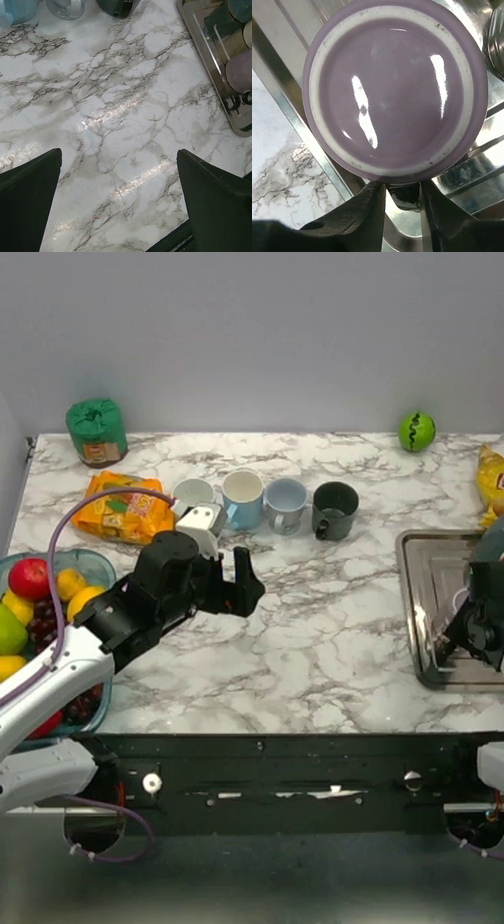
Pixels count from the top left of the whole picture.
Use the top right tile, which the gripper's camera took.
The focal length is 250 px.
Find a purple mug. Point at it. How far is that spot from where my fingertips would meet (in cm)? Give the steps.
Where the fingertips would meet: at (402, 180), depth ≈ 14.9 cm
Purple mug: at (395, 89), depth ≈ 10.5 cm
Ahead = object depth − fingertip depth = 10.5 − 14.9 = -4.4 cm
Right of the fingertips ≈ -0.1 cm
Down from the fingertips ≈ -4.4 cm
Total distance = √(ahead² + right² + down²) = √((-4.4)² + (-0.1)² + (-4.4)²) = 6.2 cm
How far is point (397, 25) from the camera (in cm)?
9.8
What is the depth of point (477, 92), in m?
0.100
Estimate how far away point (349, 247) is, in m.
0.064
